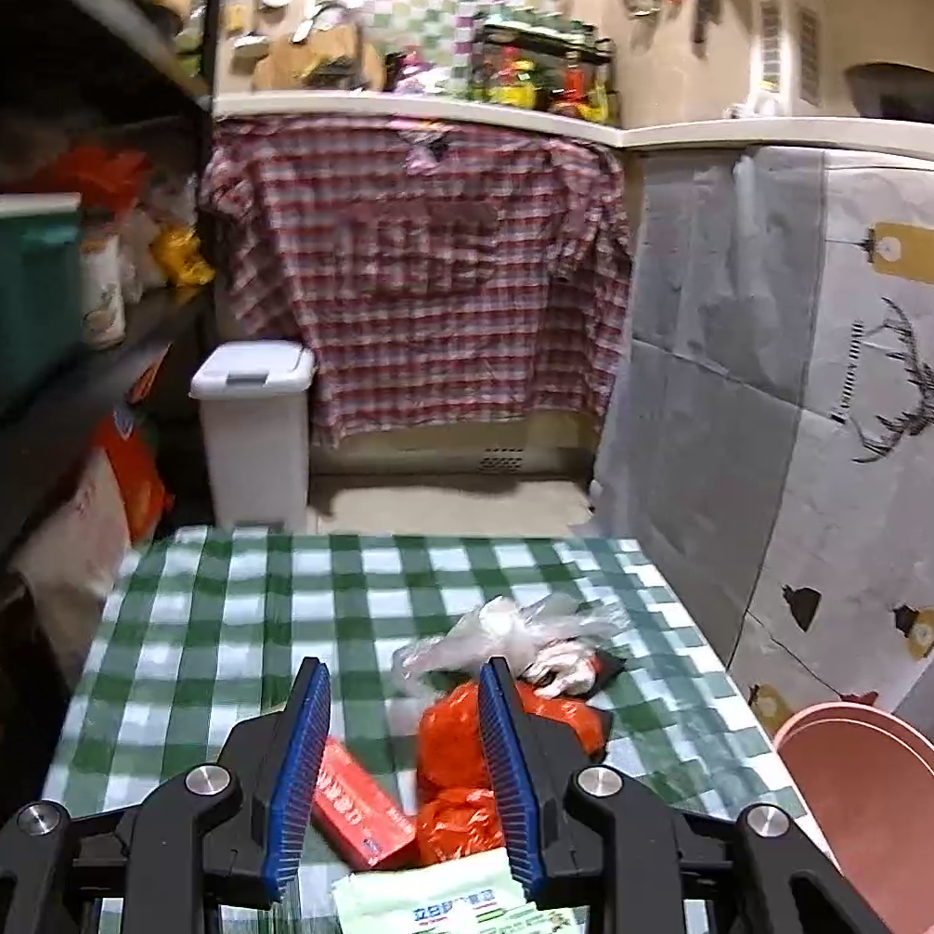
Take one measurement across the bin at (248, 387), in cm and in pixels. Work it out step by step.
True size ≈ 17.6 cm
Edges: (202, 432), (307, 437)
Size in the image = √((307 - 202)² + (437 - 432)²) = 105 px
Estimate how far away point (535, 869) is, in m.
0.065
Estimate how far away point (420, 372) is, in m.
1.112
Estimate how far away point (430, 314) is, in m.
1.059
